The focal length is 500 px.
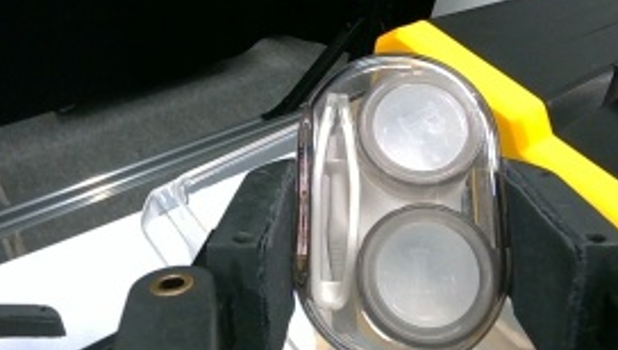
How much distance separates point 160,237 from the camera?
0.145m

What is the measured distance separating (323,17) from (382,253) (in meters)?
1.781

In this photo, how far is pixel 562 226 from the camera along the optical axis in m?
0.072

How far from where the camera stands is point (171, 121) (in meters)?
1.532

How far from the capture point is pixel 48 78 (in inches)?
51.10

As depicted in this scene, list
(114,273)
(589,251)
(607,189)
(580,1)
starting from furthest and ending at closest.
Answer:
(114,273)
(580,1)
(607,189)
(589,251)

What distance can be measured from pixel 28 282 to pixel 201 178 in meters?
0.366

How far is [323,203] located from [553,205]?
0.132 feet

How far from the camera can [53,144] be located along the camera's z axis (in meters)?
1.418

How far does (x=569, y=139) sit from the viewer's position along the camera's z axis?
0.512 ft

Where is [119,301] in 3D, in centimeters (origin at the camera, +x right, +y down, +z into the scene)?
(-16.1, 10.8, 44.2)

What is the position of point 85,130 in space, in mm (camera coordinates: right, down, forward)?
(-632, -127, 1467)

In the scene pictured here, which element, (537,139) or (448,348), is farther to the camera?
(537,139)

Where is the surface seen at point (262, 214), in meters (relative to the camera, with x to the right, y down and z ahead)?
(-0.007, 0.006, 0.080)

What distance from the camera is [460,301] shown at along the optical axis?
0.279ft

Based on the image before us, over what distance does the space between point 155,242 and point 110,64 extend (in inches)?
53.69

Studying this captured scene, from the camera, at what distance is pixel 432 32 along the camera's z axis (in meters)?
0.182

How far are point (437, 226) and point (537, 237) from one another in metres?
0.017

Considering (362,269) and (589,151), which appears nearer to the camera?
(362,269)

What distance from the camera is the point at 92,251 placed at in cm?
47.4

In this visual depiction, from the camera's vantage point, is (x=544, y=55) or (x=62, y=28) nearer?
(x=544, y=55)

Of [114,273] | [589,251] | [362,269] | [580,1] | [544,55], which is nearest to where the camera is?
[589,251]

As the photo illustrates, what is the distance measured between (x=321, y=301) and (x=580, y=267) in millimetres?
45
